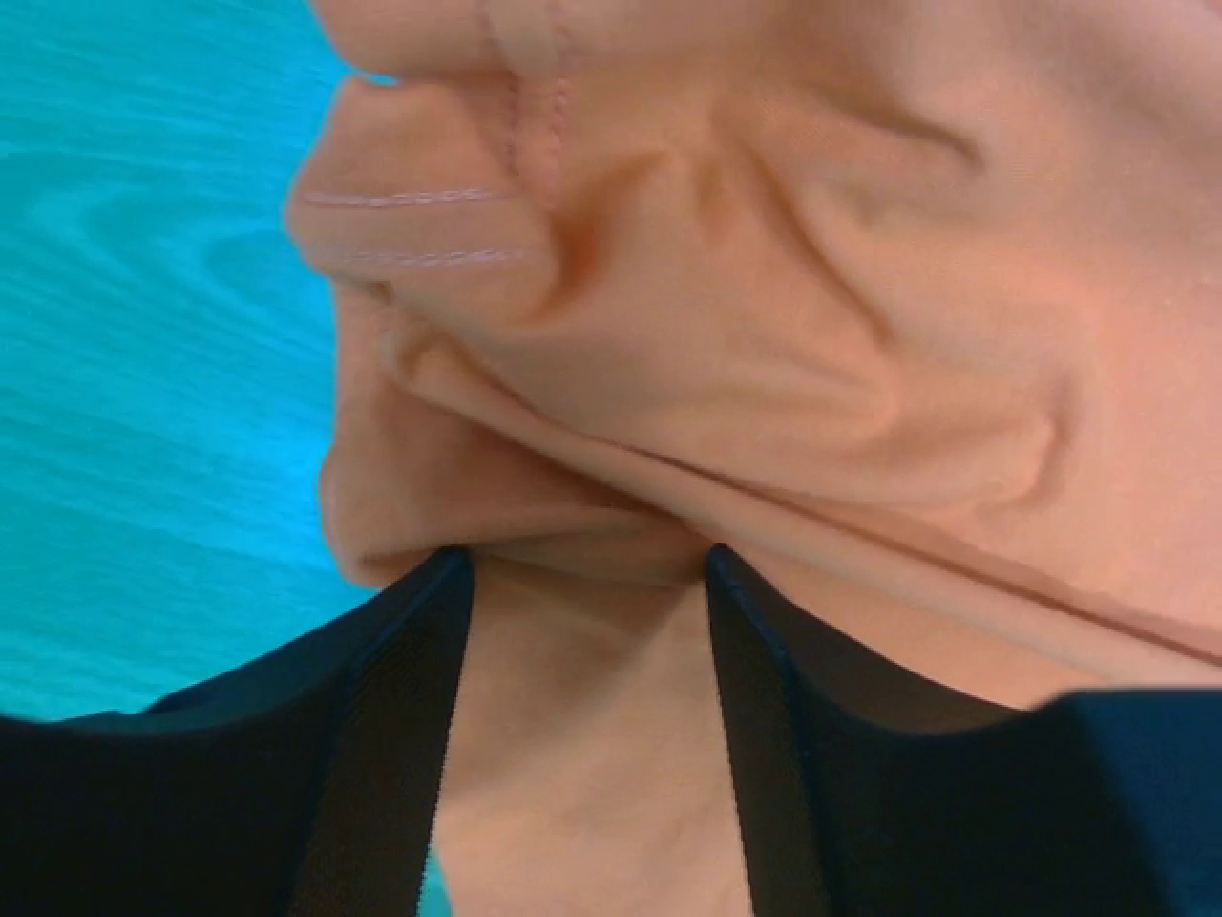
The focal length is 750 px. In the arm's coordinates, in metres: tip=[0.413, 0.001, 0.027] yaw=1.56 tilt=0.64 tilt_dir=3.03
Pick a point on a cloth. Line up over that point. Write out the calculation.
Cloth: pixel (833, 287)
Going straight down, the gripper lands at: (583, 558)
Offset right in the picture ≈ 0.046 m
Offset up in the picture ≈ 0.053 m
Picture right, in the arm's axes = (cos(yaw), sin(yaw)) = (cos(1.56), sin(1.56)) = (0.011, 1.000)
Picture up, in the arm's axes = (-sin(yaw), cos(yaw)) = (-1.000, 0.011)
Move = offset right · picture right + offset up · picture up = 0.046 · (0.011, 1.000) + 0.053 · (-1.000, 0.011) = (-0.052, 0.047) m
Target = tip + move = (0.413, 0.001) + (-0.052, 0.047) = (0.361, 0.048) m
Distance to move = √((-0.052)² + 0.047²) = 0.070 m
Lined up before moving (within 0.02 m)? 0.070 ≥ 0.02, so no
